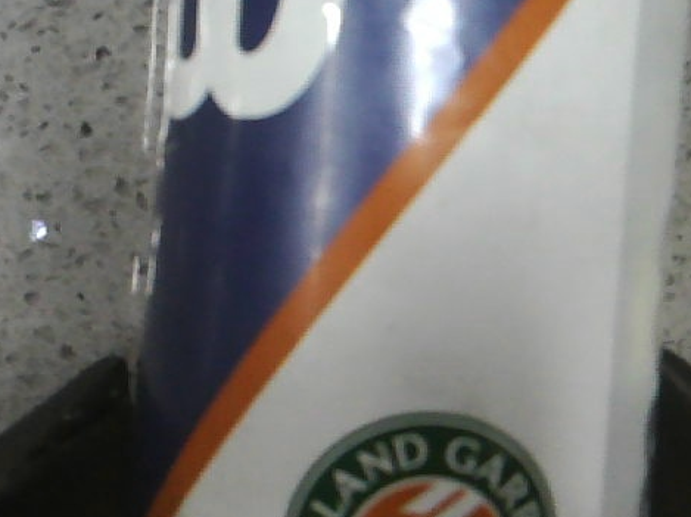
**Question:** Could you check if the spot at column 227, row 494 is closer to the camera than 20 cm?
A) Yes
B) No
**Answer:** A) Yes

